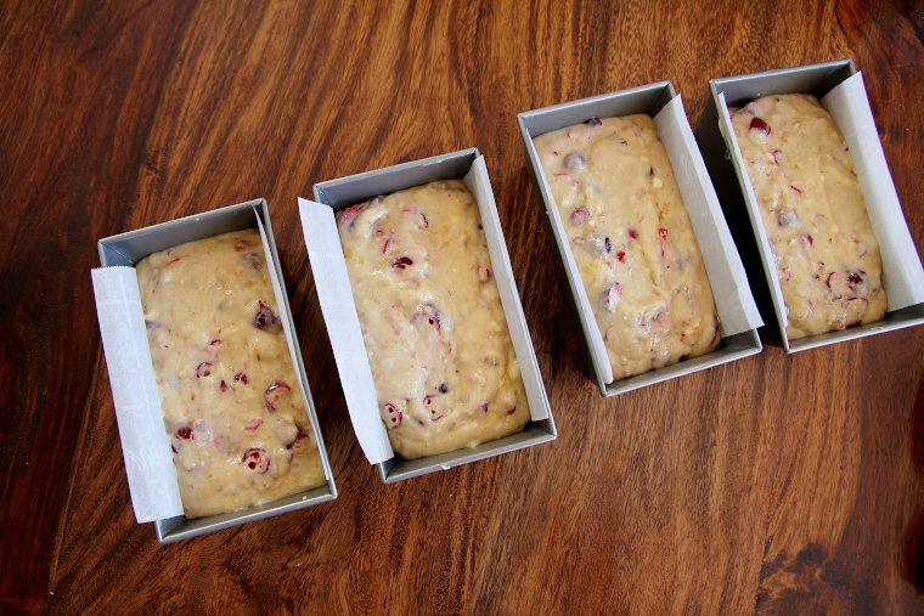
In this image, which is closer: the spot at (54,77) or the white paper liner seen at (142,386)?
The white paper liner seen at (142,386)

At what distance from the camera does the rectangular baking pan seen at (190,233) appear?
516mm

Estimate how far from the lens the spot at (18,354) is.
565mm

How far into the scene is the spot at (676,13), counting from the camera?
583mm

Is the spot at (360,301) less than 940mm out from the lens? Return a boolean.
True

